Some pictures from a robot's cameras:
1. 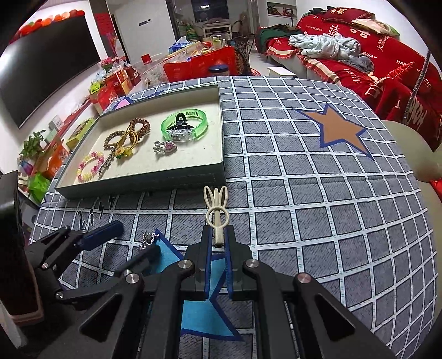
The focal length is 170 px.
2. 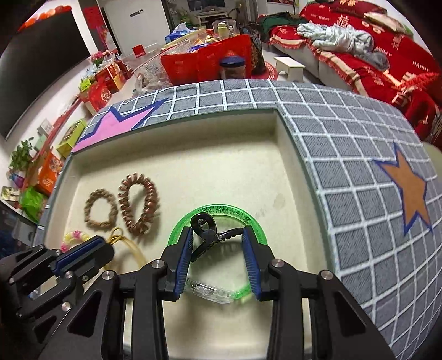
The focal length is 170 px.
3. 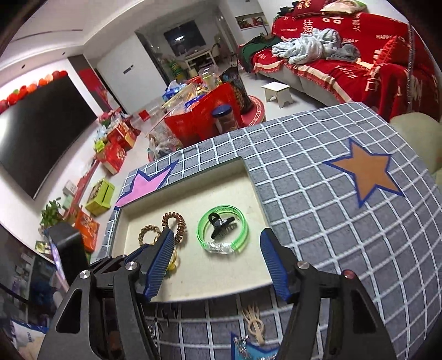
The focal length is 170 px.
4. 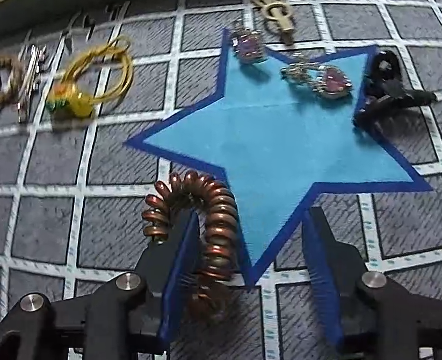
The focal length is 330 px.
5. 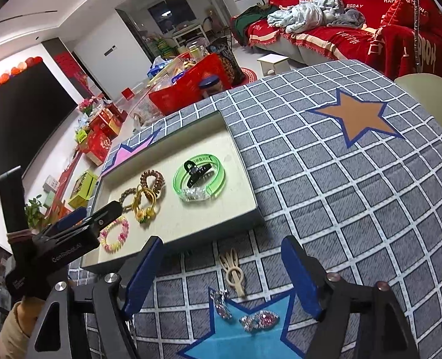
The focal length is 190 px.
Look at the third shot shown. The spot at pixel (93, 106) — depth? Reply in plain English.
87.3 inches from the camera.
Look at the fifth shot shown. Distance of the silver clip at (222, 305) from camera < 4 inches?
No.
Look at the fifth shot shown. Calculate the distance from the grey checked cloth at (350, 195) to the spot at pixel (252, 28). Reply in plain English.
I get 94.2 inches.
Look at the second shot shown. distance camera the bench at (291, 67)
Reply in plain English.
I'd estimate 41.9 inches.
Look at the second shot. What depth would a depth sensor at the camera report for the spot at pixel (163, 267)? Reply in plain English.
Depth: 2.9 inches.
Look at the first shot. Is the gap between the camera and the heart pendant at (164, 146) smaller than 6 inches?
No.
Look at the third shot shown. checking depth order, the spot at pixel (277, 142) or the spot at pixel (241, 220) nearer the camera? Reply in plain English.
The spot at pixel (241, 220) is in front.
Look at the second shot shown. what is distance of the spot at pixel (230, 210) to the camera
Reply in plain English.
Estimated at 5.2 inches.
